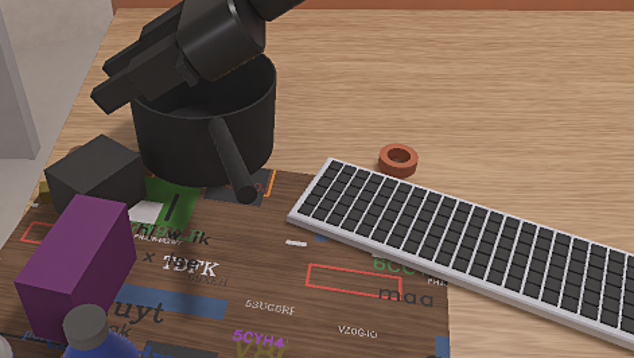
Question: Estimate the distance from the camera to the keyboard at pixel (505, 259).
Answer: 73.0 centimeters

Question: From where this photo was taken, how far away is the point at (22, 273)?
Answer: 57.4 centimeters

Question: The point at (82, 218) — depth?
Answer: 63.4 centimeters

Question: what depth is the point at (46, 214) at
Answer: 75.6 centimeters

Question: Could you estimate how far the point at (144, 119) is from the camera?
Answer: 76.2 centimeters

